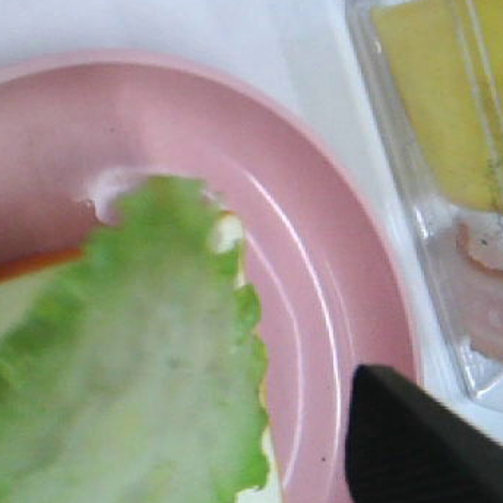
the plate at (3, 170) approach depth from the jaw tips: 8.7 centimeters.
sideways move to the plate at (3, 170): Left: 3.7 centimeters.
